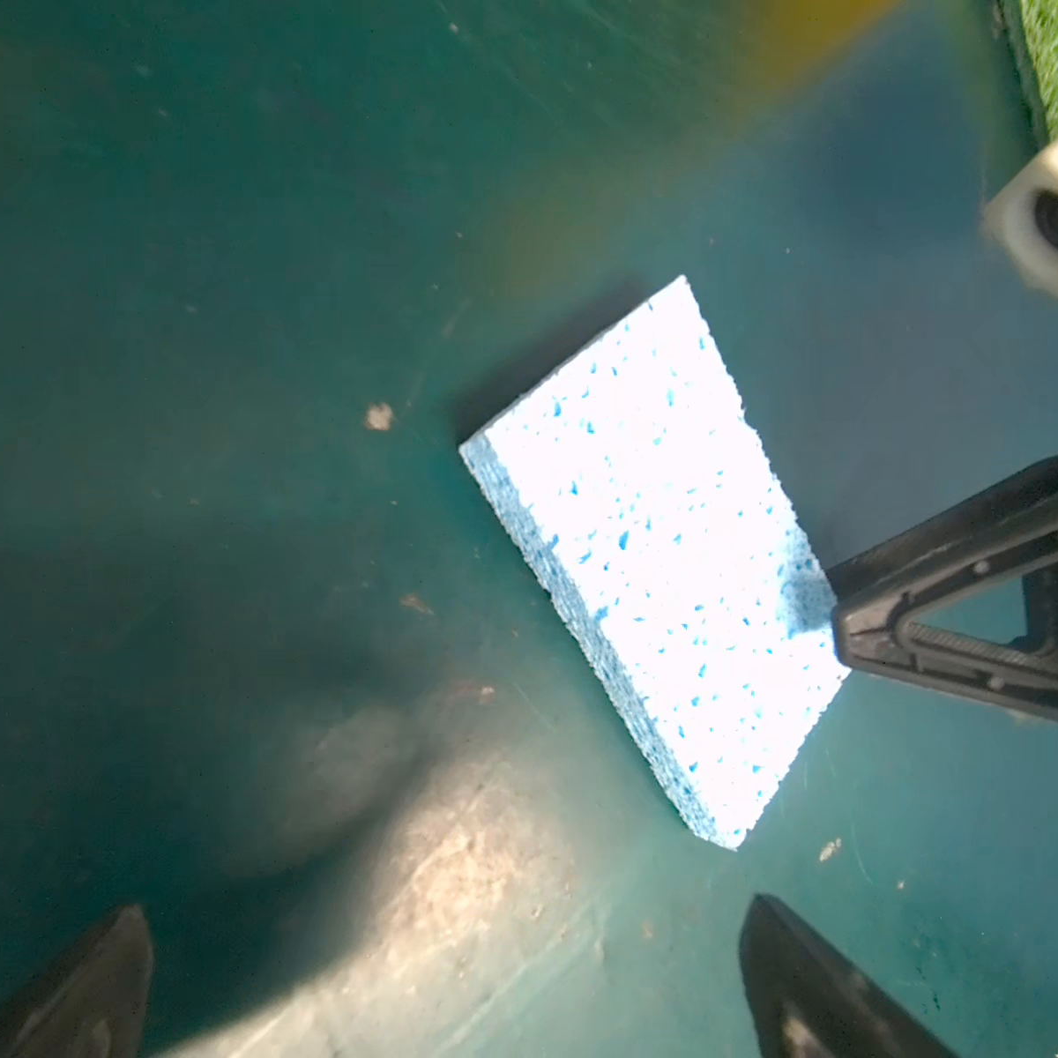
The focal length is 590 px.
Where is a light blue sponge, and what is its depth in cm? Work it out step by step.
Pixel: (622, 472)
Endpoints: (568, 359), (801, 743)
Size in pixels = √((801 - 568)² + (743 - 359)²) = 449 px
Real size ≈ 11.5 cm
Depth = focal length × real size / size in pixels = 590 × 11.5 / 449 = 15.1 cm
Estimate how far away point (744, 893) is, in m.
0.172
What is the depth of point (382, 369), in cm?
13.0
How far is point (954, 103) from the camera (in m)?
0.246
